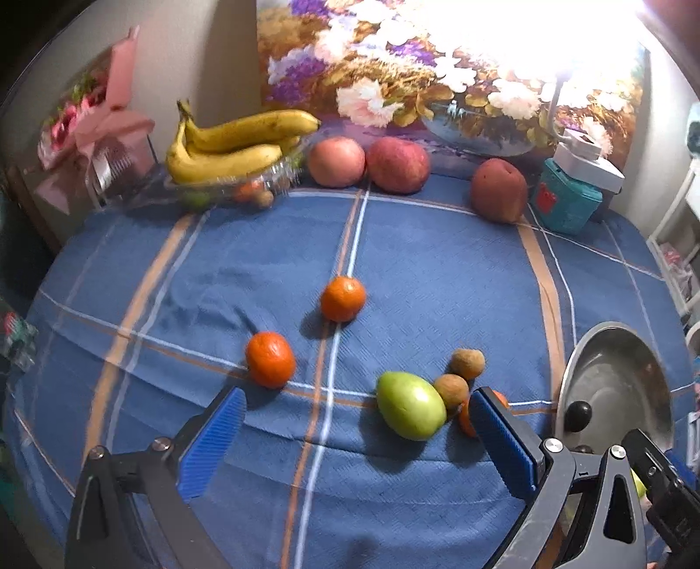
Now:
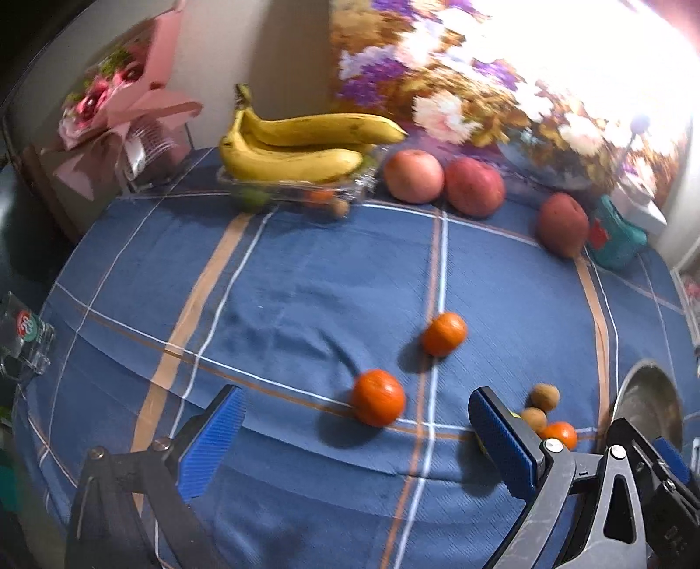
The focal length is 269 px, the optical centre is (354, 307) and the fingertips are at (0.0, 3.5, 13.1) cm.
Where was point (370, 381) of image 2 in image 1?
[257, 341]
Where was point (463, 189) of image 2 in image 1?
[382, 166]
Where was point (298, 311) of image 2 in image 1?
[218, 290]
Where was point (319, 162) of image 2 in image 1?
[241, 159]
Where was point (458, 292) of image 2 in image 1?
[370, 262]
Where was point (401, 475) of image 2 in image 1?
[298, 440]
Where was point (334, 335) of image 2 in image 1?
[245, 308]
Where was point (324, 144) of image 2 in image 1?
[252, 143]
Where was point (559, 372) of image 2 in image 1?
[492, 337]
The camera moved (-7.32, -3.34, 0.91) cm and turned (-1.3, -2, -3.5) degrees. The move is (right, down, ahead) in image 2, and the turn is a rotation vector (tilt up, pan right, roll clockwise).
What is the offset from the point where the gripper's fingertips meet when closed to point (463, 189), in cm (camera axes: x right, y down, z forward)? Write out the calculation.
Match in image 1: (382, 166)
Lens distortion: too large to triangulate
Estimated depth ≈ 27.5 cm
Right of the camera ≈ 12.8 cm
Down from the camera ≈ -13.8 cm
Offset = (right, down, depth) − fingertips = (12.8, -13.8, 27.5) − (0.0, 3.5, 13.1) = (12.8, -17.3, 14.4) cm
Between the fingers? no
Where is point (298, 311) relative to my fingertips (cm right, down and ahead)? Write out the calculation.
Match in image 1: (218, 290)
Lens distortion: too large to triangulate
Estimated depth ≈ 23.3 cm
Right of the camera ≈ -5.0 cm
Down from the camera ≈ 0.4 cm
Offset = (right, down, depth) − fingertips = (-5.0, 0.4, 23.3) − (0.0, 3.5, 13.1) = (-5.0, -3.1, 10.2) cm
Between the fingers? no
